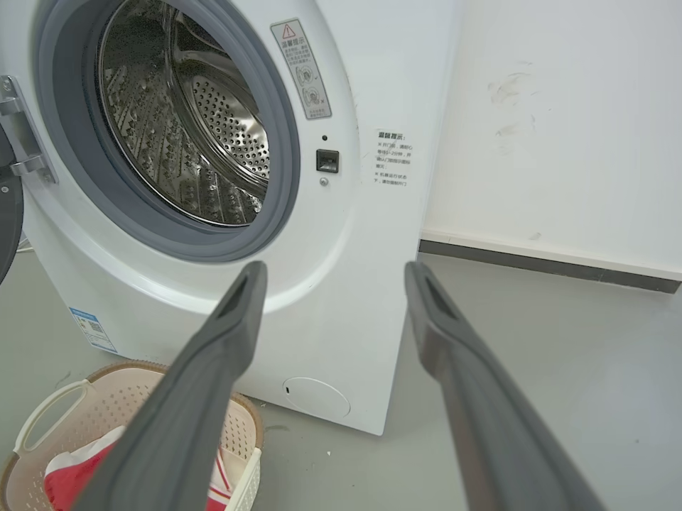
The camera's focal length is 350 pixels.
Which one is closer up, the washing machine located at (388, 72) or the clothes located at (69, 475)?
The washing machine is the nearer one.
